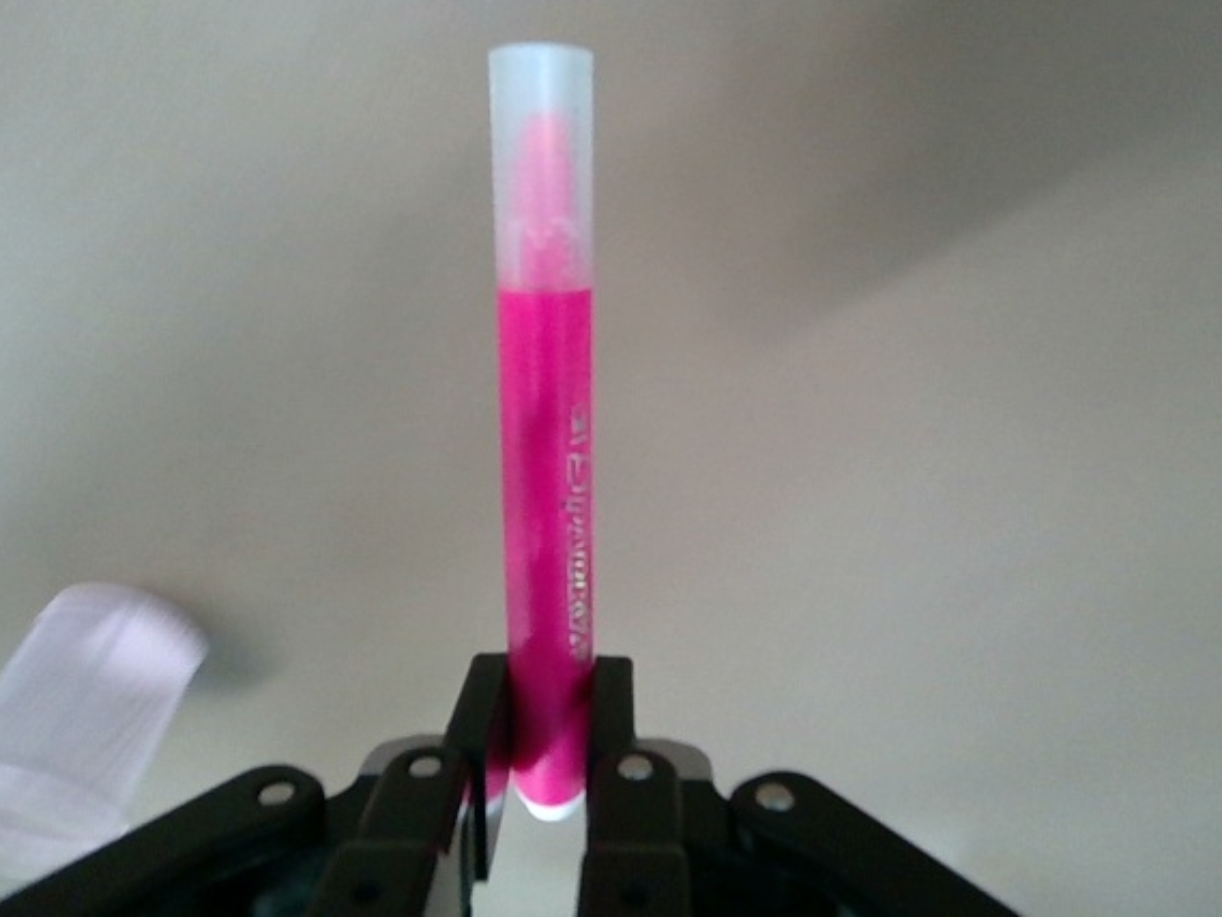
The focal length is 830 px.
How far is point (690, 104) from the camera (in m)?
0.238
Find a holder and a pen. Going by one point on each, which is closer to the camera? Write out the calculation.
Holder: at (54, 741), depth ≈ 37.5 cm
Pen: at (544, 445), depth ≈ 13.1 cm
Compare the depths: 13.1 < 37.5
Answer: pen
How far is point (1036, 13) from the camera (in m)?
0.214
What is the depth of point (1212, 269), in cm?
25.7
